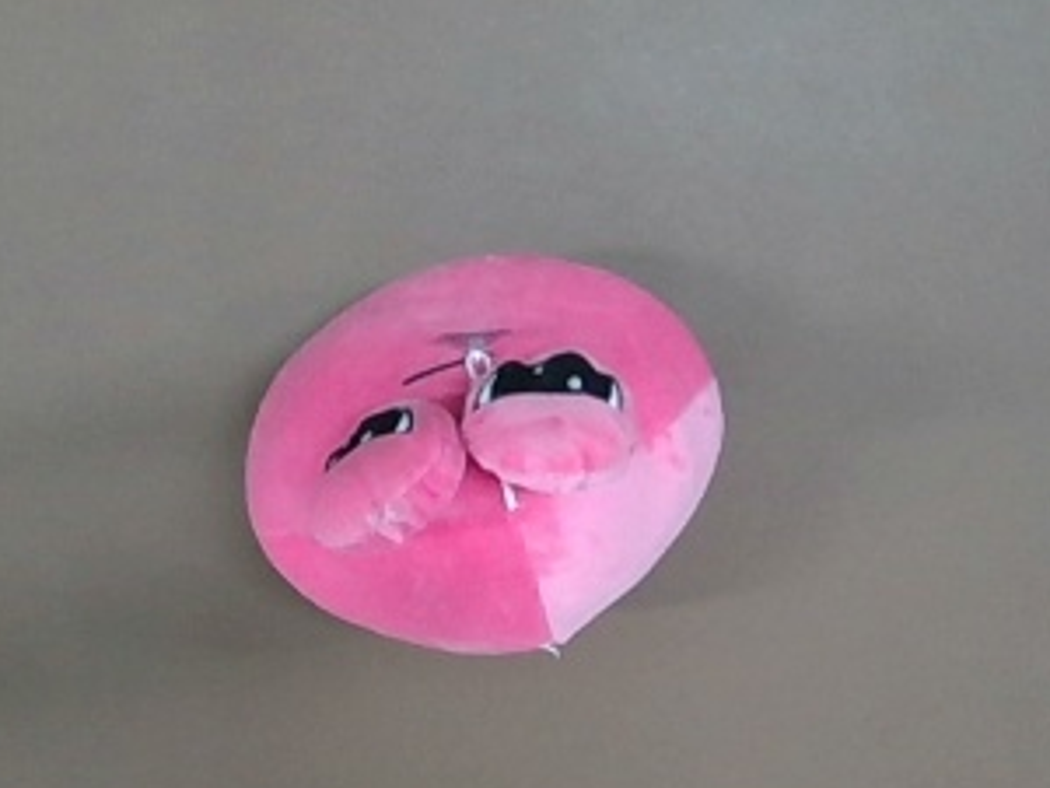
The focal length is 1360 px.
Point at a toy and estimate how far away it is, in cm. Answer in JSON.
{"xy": [481, 457], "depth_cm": 43.2}
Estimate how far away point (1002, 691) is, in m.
0.630
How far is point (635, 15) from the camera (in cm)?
58.7
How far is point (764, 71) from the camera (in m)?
0.591
